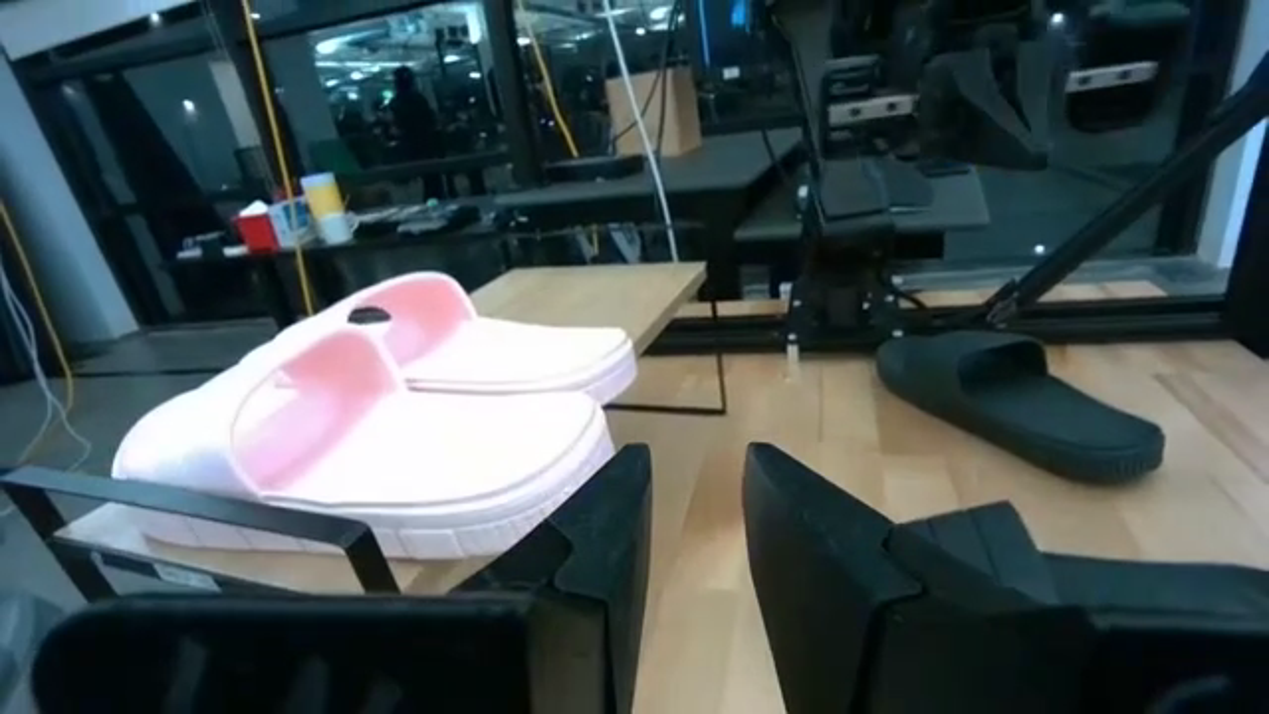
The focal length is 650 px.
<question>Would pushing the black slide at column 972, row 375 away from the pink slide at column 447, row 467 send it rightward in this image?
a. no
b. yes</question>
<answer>b</answer>
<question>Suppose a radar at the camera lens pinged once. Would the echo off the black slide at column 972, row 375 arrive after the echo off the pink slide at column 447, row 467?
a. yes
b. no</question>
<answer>a</answer>
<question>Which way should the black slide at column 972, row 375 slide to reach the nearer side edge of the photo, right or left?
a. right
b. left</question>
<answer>a</answer>
